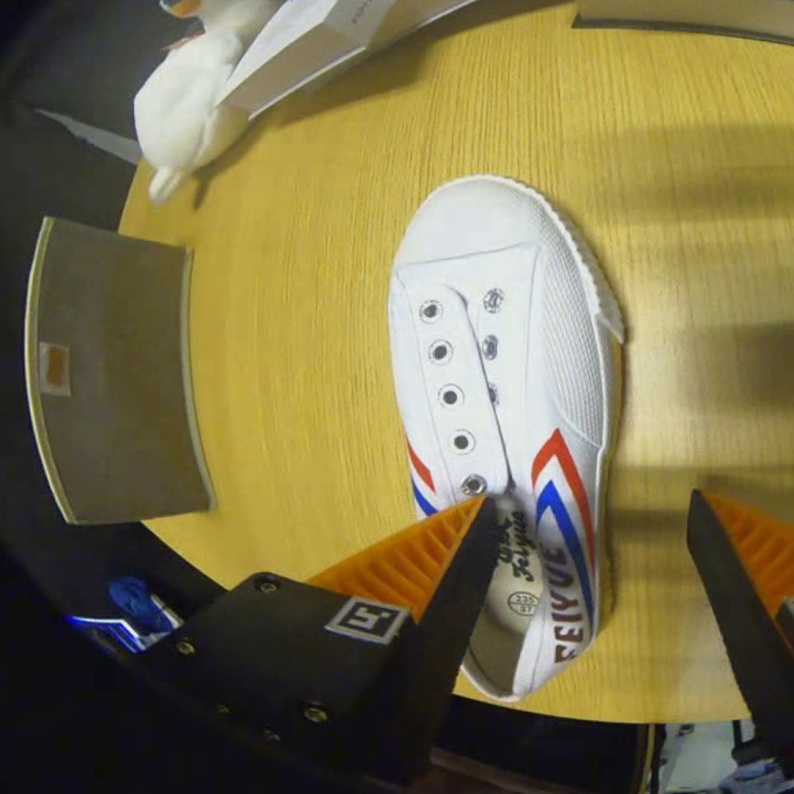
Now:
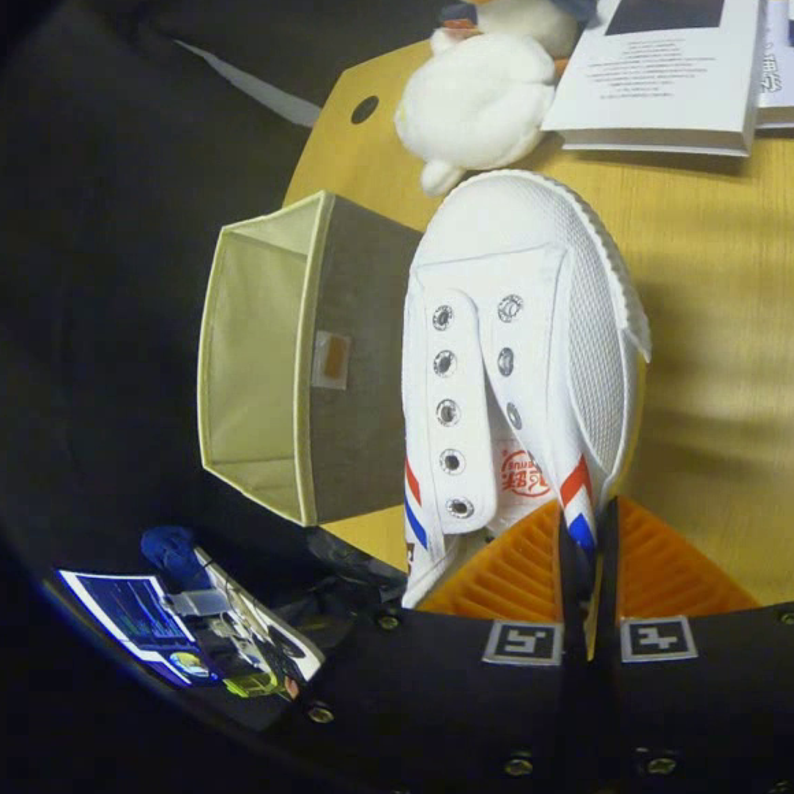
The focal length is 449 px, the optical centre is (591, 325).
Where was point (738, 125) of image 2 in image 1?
[332, 20]
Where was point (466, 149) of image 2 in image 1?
[169, 148]
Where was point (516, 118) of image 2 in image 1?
[198, 103]
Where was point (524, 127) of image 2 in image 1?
[206, 110]
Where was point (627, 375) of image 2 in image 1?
moved
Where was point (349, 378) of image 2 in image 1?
[72, 384]
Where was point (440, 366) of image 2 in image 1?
moved
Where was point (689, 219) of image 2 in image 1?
[347, 152]
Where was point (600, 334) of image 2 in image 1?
moved
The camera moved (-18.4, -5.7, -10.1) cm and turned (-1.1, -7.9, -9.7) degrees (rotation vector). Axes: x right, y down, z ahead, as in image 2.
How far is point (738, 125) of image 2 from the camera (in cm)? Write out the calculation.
Match in image 1: (332, 20)
Lens distortion: too large to triangulate
Depth ≈ 26.2 cm
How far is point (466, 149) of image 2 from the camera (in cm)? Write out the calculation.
Match in image 1: (169, 148)
Lens distortion: too large to triangulate
Depth ≈ 36.5 cm
